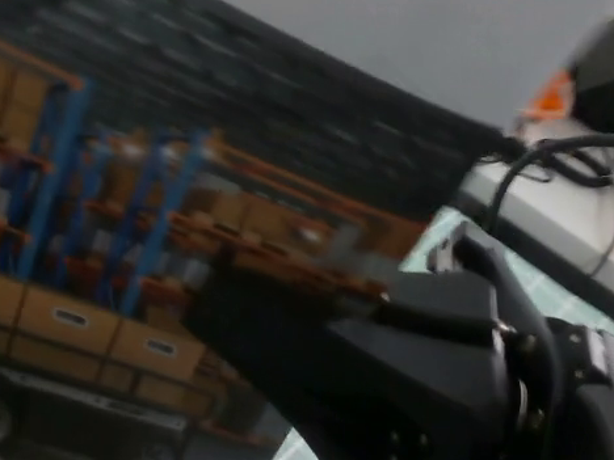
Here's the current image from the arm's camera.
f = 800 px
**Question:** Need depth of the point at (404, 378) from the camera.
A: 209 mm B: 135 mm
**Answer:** B

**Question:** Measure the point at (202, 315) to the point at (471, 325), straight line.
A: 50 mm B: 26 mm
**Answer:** A

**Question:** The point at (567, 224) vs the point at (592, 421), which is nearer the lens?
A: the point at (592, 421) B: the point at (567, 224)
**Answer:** A

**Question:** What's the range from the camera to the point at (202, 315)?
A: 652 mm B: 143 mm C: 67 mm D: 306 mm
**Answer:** B

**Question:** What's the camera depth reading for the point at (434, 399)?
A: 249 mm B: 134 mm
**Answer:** B

